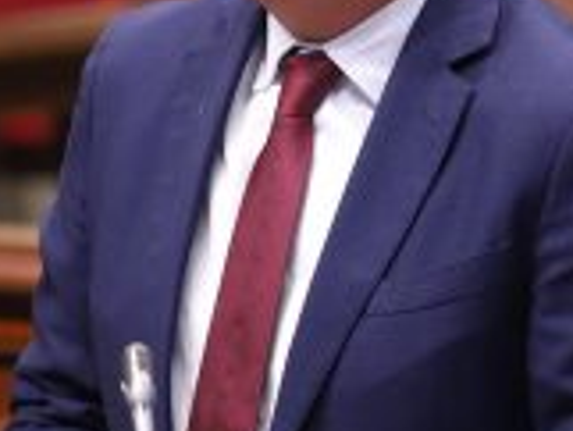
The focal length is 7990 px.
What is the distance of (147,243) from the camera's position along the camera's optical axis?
4.63 m

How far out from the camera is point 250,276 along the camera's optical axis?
4.55 m

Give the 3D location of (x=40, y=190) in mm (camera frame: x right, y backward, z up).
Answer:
(-409, -13303, 41)

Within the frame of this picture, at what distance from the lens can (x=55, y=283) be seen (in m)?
4.85

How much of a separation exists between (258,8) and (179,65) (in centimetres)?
6

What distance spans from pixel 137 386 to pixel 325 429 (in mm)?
108

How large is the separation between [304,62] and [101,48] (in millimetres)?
247

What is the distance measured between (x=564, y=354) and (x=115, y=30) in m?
0.58

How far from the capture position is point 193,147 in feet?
15.2

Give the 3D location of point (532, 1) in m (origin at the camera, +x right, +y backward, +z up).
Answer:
(0.14, -4.64, 0.12)

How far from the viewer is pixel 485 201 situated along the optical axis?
4.42 meters

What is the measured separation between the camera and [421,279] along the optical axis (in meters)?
4.42

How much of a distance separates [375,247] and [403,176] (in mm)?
51

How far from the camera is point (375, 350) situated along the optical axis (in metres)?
4.42

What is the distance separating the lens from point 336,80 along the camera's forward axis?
4.61m

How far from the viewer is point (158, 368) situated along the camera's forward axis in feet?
15.1

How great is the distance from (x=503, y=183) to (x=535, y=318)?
8 cm

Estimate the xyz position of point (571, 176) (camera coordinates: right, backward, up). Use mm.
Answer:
(156, -4384, 21)
